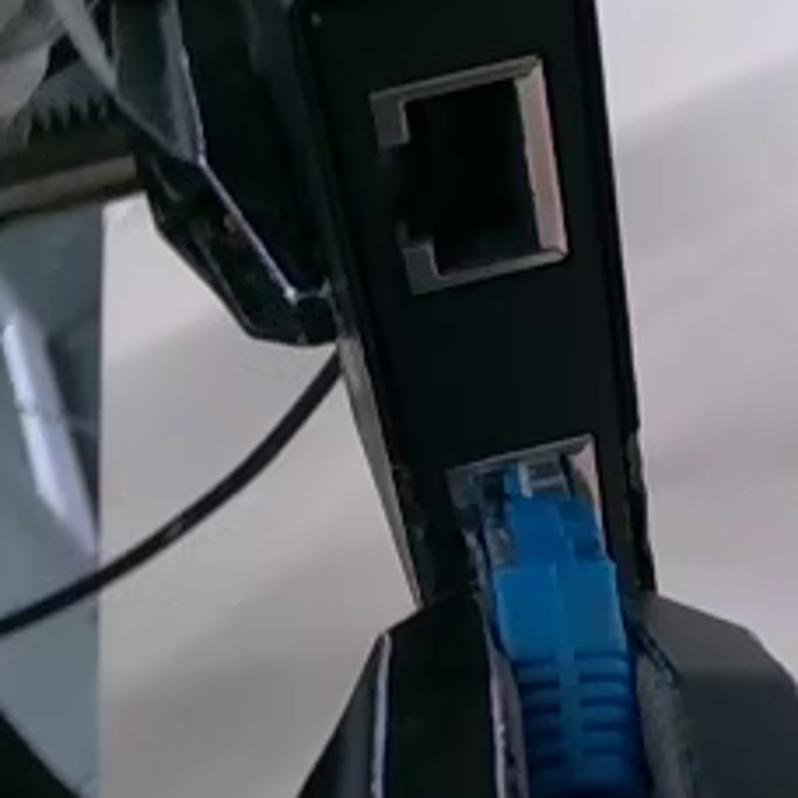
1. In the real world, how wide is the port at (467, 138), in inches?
0.5 in.
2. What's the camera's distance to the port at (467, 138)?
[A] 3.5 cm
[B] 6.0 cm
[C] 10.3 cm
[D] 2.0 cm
C
